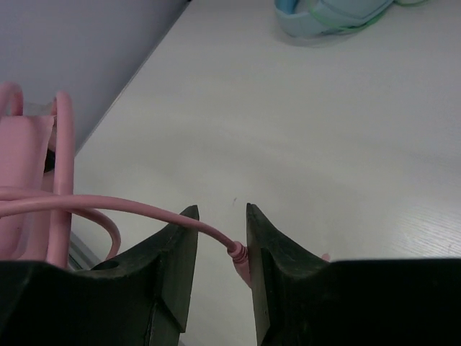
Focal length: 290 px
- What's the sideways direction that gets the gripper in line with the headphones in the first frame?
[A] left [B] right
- B
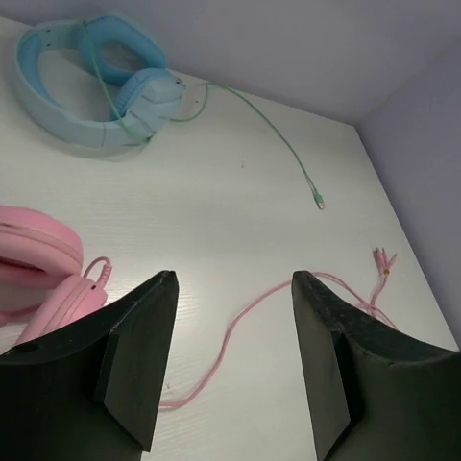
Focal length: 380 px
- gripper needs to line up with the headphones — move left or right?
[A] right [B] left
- B
